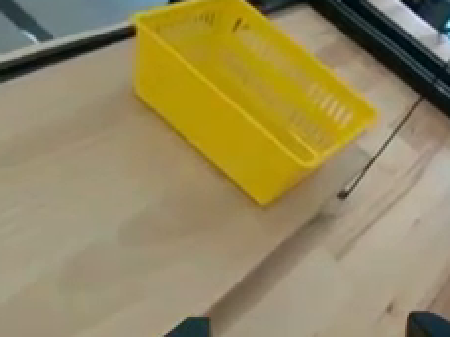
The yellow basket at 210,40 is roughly 16.7 cm across.
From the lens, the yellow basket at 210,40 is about 51.7 cm away.
